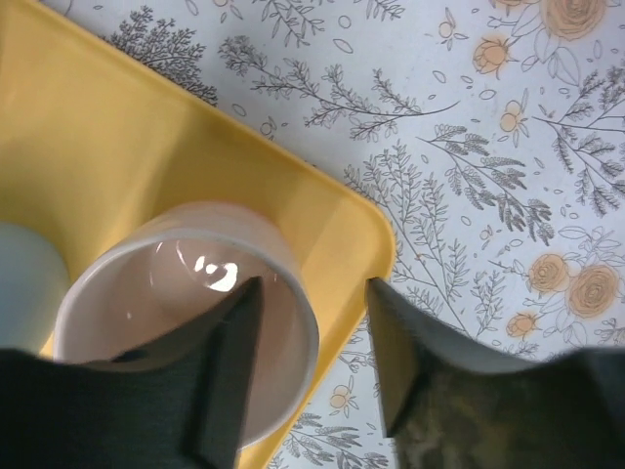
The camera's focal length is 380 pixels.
With respect to the fingers, the light blue cup at x=33, y=271 is located on the left.
The gap from the gripper tips to the yellow tray at x=107, y=146 is around 128 mm.
Along the camera's viewing axis, the light blue cup at x=33, y=271 is 167 mm out.
